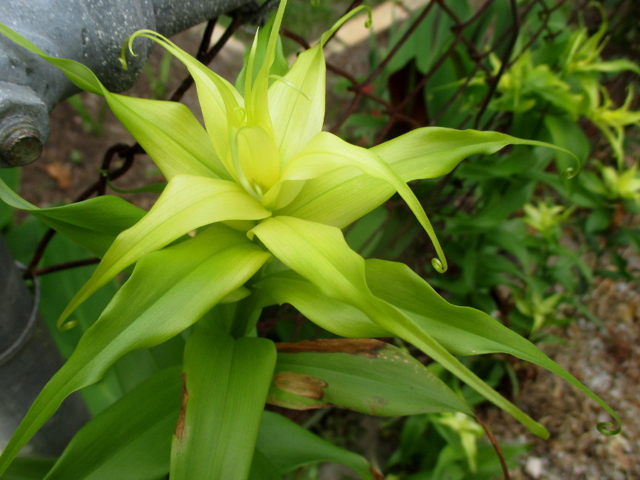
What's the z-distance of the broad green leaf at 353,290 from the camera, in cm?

Maybe 15.1 cm.

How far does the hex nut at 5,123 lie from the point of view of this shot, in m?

The depth is 0.158 m.

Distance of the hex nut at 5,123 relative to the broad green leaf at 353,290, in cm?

8.1 cm

